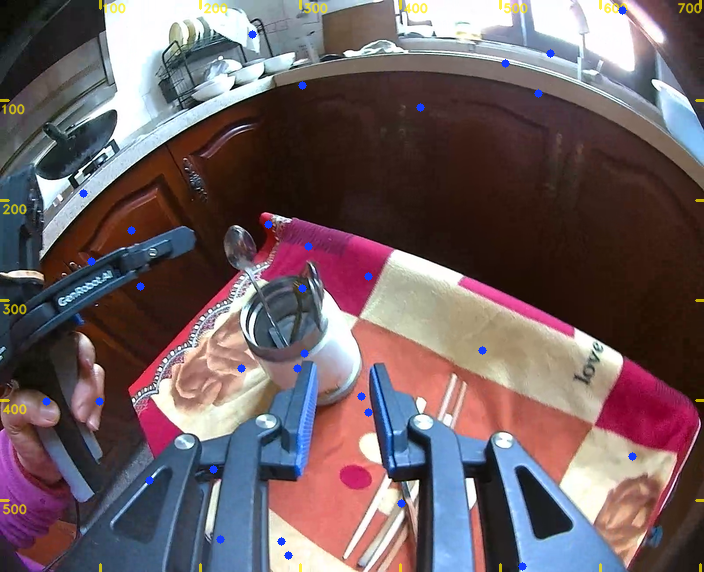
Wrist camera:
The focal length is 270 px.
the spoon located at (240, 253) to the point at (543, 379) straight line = 13.6 in.
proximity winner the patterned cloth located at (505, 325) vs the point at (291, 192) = The patterned cloth located at (505, 325).
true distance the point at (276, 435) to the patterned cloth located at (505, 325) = 11.0 in.
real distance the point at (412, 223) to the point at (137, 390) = 31.8 in.
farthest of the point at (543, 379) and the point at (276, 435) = The point at (543, 379).
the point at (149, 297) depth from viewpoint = 25.7 in.
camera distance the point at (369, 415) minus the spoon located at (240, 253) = 1.9 in.
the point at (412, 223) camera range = 30.2 in.
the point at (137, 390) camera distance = 14.3 in.
